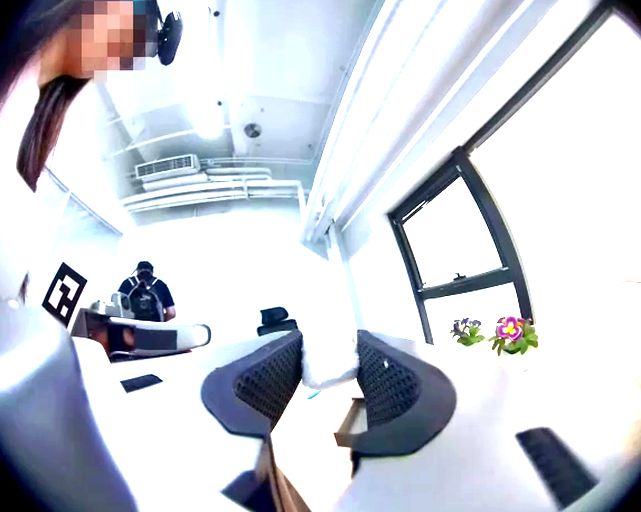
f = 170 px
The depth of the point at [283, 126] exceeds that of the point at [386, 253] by 0.38 m.
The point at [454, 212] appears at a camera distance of 1.03 m.
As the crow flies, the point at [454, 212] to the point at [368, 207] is 0.80 m.
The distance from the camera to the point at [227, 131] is 1.85 m.
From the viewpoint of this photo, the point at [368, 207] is 1.62 m away.
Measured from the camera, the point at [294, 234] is 2.55 m away.
